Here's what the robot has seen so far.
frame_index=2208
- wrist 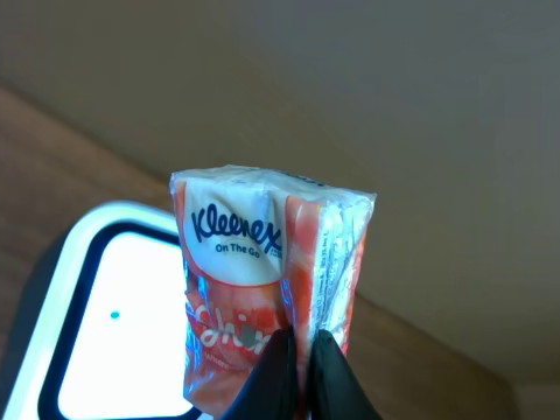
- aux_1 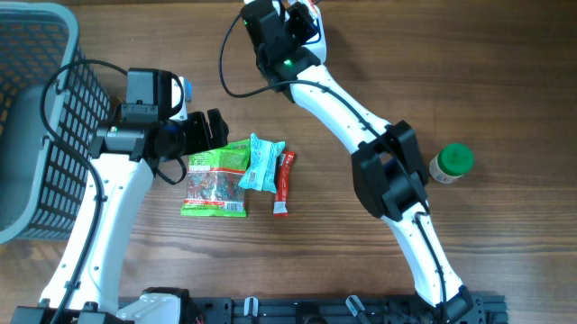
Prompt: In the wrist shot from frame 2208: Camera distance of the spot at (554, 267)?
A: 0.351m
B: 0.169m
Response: A: 0.351m

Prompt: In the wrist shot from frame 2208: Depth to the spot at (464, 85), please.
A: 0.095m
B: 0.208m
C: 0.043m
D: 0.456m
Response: B: 0.208m

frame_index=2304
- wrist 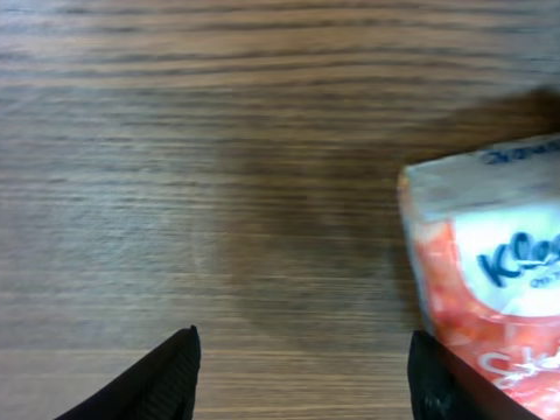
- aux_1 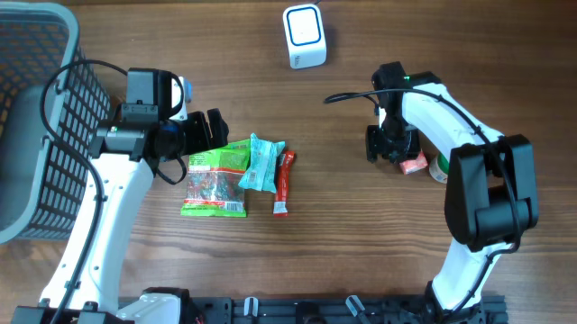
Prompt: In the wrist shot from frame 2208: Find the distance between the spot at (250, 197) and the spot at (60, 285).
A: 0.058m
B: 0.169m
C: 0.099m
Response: C: 0.099m

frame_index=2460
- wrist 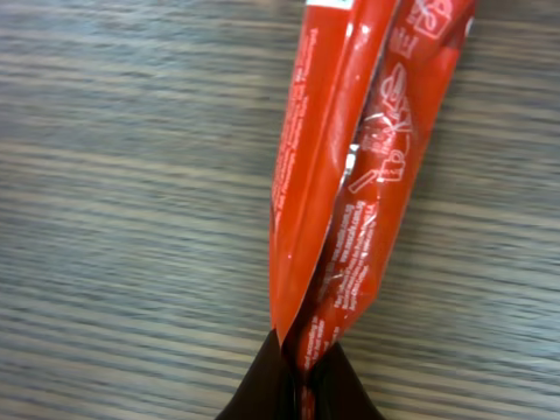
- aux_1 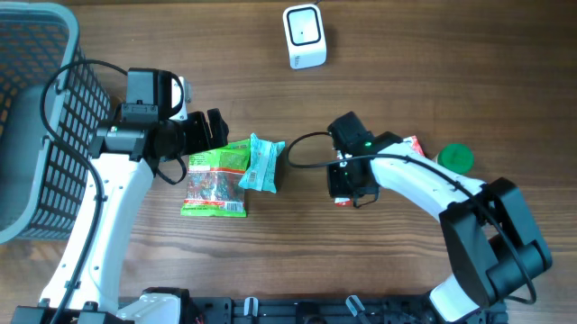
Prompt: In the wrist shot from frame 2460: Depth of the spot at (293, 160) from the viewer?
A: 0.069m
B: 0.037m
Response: A: 0.069m

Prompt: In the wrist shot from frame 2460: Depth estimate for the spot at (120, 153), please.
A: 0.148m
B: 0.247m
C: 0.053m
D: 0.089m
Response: D: 0.089m

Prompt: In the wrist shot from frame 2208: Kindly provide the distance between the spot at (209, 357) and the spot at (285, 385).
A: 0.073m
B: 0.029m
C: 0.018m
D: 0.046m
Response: D: 0.046m

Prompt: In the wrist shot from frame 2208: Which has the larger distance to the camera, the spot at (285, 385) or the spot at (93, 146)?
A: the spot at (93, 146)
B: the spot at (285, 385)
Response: A: the spot at (93, 146)

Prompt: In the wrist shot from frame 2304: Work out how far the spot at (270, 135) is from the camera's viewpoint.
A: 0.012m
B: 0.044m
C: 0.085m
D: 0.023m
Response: C: 0.085m

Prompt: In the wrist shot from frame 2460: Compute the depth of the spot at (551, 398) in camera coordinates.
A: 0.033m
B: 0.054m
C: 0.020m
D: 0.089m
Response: D: 0.089m

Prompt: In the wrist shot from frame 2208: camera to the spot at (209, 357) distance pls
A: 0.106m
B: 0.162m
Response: A: 0.106m

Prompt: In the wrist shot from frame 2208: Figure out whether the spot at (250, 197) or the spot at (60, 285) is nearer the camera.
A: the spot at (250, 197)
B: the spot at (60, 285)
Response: A: the spot at (250, 197)

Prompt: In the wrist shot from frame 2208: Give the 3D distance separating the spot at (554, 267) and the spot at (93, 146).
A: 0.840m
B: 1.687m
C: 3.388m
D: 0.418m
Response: D: 0.418m

